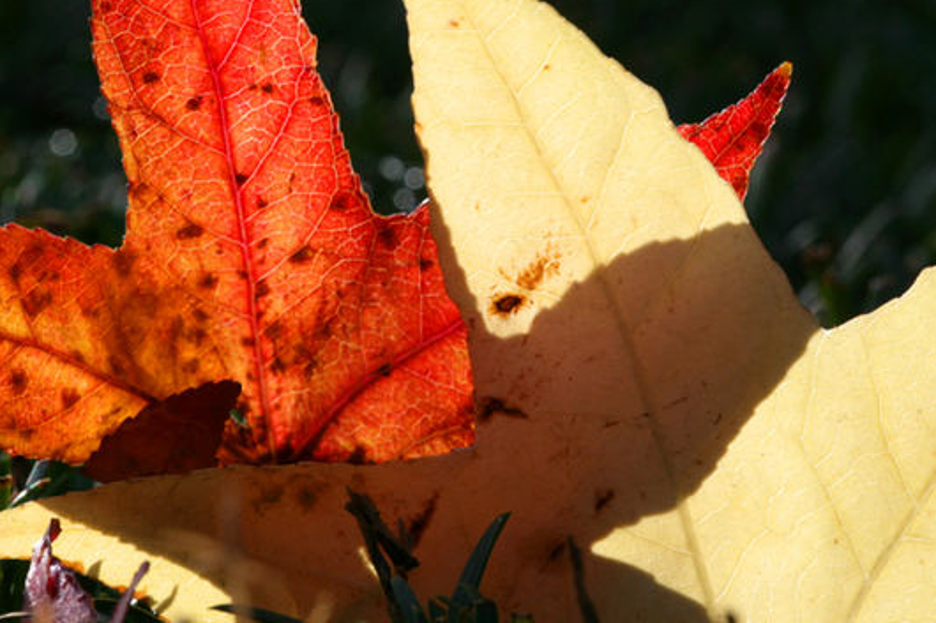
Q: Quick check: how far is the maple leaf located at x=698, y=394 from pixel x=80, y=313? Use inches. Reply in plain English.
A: Measured point to point, the maple leaf located at x=698, y=394 and pixel x=80, y=313 are 1.9 inches apart.
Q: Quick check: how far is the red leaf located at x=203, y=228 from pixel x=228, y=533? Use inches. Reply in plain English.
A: Measured point to point, the red leaf located at x=203, y=228 and pixel x=228, y=533 are 0.9 inches apart.
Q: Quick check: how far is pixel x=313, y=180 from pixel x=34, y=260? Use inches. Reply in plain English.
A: Measured point to point, pixel x=313, y=180 and pixel x=34, y=260 are 0.9 inches apart.
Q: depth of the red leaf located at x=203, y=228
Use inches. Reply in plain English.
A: In camera coordinates, the red leaf located at x=203, y=228 has a depth of 7.4 inches.
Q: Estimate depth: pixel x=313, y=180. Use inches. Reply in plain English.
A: Looking through the camera, pixel x=313, y=180 is about 7.4 inches away.
